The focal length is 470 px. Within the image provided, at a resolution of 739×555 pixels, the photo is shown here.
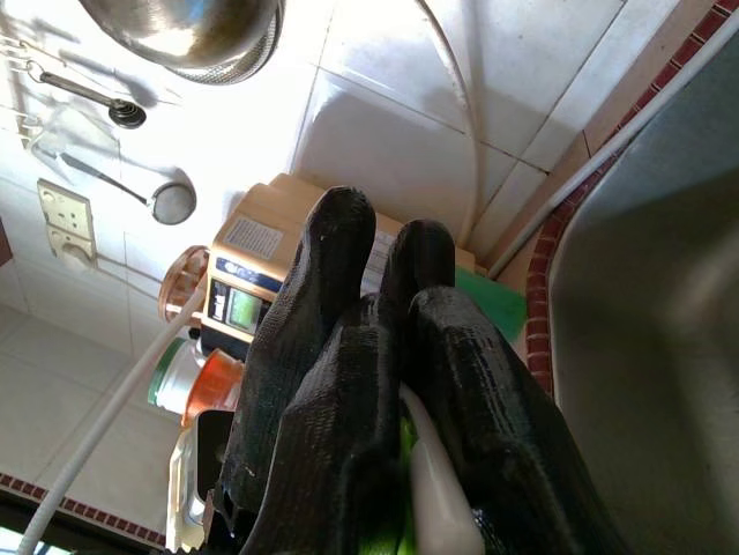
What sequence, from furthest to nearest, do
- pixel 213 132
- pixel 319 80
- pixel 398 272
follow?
pixel 213 132 > pixel 319 80 > pixel 398 272

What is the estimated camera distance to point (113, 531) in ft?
2.674

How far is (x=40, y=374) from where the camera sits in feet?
3.243

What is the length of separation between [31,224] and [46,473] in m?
0.481

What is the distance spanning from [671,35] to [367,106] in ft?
0.934

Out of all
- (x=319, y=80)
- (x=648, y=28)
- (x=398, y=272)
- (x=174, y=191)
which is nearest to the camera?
(x=398, y=272)

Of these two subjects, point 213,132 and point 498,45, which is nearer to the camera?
point 498,45

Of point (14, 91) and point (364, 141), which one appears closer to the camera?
point (364, 141)

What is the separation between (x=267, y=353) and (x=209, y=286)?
16.59 inches

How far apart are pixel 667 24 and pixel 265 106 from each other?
406 millimetres

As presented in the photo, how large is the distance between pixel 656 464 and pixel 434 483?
347 millimetres

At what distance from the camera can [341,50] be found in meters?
0.483

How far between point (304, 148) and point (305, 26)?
5.52 inches

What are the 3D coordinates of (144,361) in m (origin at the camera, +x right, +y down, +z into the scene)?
(-0.240, 0.093, 0.488)

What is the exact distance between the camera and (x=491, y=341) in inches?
2.68

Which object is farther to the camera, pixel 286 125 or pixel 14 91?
pixel 14 91

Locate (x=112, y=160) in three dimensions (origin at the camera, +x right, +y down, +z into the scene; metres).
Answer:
(-0.366, -0.160, 0.651)

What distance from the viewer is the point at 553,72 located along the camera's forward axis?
17.54 inches

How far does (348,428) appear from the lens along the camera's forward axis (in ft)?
0.186

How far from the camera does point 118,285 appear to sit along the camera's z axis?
86.5cm

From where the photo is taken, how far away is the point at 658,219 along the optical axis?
41.3 cm

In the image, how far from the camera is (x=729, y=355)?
0.387 metres

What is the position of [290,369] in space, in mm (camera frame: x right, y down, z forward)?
(-17, 20, 95)
